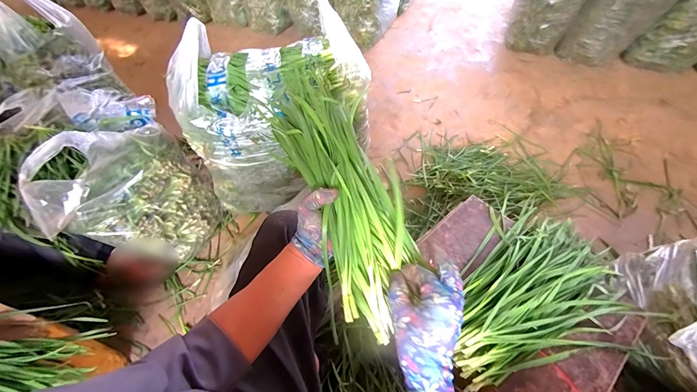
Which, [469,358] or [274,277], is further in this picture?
[469,358]

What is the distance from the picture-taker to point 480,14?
6.420 ft

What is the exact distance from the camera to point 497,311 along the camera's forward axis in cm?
58.7

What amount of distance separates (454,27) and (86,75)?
6.149 ft

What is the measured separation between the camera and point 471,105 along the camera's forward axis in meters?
1.435

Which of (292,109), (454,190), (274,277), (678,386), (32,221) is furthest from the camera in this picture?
(454,190)

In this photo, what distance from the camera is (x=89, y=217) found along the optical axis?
29.21 inches

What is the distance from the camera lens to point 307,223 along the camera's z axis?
0.454 m

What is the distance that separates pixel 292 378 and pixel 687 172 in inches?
57.87

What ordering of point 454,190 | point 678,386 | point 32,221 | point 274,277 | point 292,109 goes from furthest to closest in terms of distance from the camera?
point 454,190, point 32,221, point 678,386, point 292,109, point 274,277

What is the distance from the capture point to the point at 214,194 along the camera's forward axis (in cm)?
103.3

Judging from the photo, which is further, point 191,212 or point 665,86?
point 665,86

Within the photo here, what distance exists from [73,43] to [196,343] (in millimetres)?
1159

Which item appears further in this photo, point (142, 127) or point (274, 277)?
point (142, 127)

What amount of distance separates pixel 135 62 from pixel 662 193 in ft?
8.375

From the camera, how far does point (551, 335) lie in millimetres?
589

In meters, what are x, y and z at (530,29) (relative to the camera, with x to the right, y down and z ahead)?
(0.929, -0.854, 1.548)

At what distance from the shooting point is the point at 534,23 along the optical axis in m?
1.520

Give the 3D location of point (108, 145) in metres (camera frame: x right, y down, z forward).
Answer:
(-0.626, -0.131, 0.791)

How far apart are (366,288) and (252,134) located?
516 mm

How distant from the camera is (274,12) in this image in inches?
72.38

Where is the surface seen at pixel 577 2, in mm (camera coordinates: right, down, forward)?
(1052, -888, 1389)

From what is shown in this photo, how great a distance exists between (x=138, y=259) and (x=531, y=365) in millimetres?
1056
